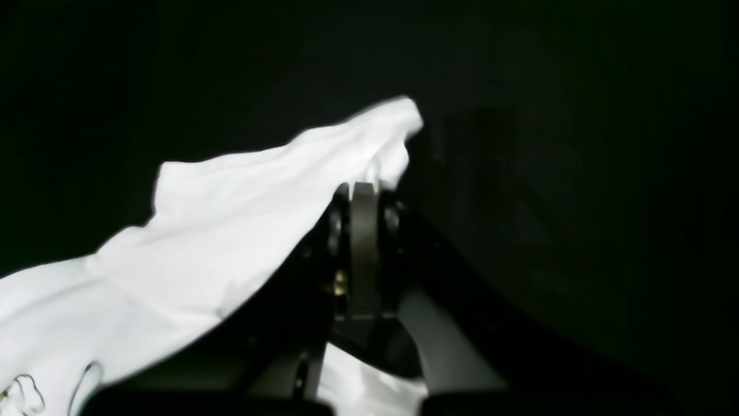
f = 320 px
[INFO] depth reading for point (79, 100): 22.2 cm
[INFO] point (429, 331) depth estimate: 7.1 cm
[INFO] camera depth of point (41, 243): 21.1 cm
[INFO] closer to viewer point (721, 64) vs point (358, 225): point (358, 225)
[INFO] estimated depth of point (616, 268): 18.2 cm
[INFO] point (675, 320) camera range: 17.5 cm
